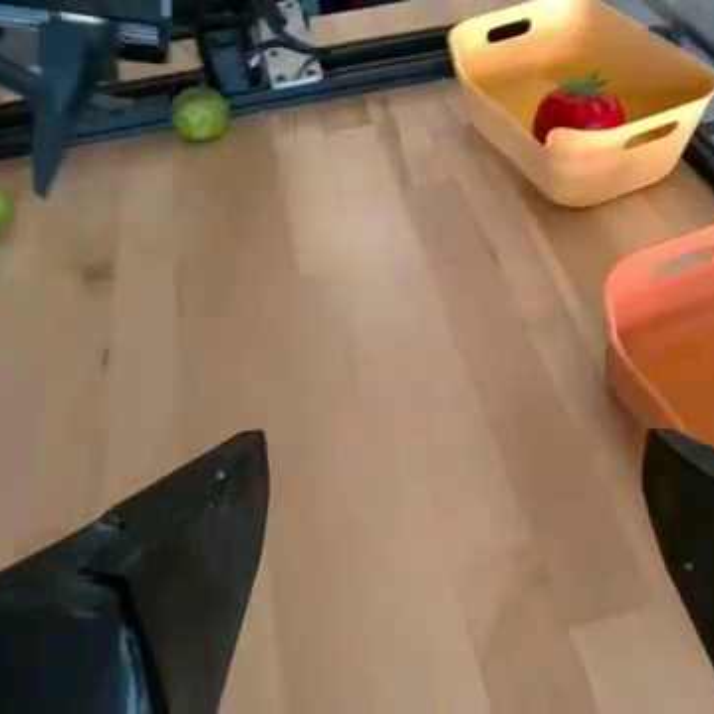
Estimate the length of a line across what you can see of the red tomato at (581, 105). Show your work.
Actual size ≈ 5.9 cm
Edge pixels: (537, 115), (614, 99)
Apparent size = √((614 - 537)² + (115 - 99)²) = 79 px
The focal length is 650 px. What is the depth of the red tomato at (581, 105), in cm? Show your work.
Distance = focal length · actual size / apparent size = 650 · 5.9 / 79 = 48.5 cm
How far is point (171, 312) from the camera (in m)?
0.469
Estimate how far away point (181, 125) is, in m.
0.601
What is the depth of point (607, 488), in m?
0.356
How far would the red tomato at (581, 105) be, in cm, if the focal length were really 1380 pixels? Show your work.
Distance = focal length · actual size / apparent size = 1380 · 5.9 / 79 = 103.1 cm
